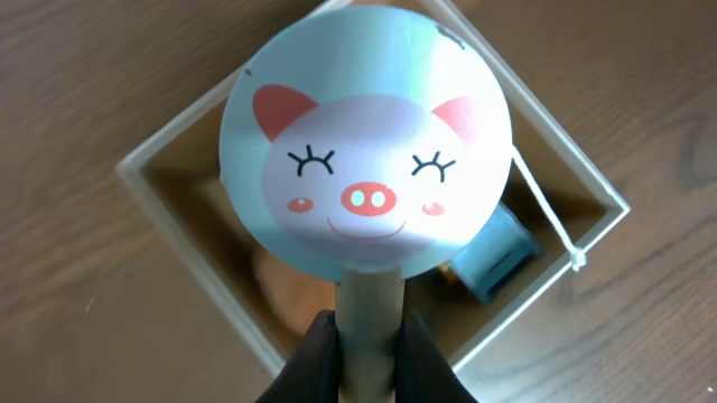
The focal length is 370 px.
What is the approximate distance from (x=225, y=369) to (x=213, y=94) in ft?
0.65

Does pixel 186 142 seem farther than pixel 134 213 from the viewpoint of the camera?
No

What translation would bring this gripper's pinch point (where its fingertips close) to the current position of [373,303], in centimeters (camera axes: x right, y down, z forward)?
(0.3, -1.3, -2.1)

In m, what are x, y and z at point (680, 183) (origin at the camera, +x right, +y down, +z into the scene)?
(0.258, -0.015, 0.291)

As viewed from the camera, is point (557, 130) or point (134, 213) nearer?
point (557, 130)

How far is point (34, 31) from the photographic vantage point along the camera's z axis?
0.953 ft

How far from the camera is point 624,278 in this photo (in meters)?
0.28

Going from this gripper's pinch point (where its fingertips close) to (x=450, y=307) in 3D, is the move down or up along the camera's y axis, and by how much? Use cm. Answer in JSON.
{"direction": "down", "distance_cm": 3.8}

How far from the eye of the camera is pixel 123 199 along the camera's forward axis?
0.915 ft

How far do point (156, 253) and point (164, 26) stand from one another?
0.18 meters

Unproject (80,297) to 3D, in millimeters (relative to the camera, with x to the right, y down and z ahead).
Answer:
(-212, 72, 271)

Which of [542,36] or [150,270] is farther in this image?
[542,36]

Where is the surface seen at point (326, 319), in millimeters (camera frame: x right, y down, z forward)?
(-8, 28, 86)

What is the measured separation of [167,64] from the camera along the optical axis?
291 millimetres

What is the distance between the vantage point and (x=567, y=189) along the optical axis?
207mm

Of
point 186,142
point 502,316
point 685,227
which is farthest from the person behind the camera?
point 685,227

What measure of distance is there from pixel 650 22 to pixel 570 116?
0.365 feet

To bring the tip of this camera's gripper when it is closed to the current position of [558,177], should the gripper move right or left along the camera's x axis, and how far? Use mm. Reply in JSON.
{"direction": "right", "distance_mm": 113}

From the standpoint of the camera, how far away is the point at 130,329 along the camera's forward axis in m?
0.27

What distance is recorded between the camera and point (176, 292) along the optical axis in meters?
0.27

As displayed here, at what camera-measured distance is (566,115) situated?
29.4 centimetres

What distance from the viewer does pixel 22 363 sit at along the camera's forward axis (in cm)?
26.5

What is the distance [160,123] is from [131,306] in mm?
142

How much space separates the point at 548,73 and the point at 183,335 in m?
0.35

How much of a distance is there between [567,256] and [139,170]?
0.22 metres

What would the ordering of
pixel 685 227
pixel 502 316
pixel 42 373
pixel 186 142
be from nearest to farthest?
pixel 502 316 → pixel 186 142 → pixel 42 373 → pixel 685 227

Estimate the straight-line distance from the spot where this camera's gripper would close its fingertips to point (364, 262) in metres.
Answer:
0.03
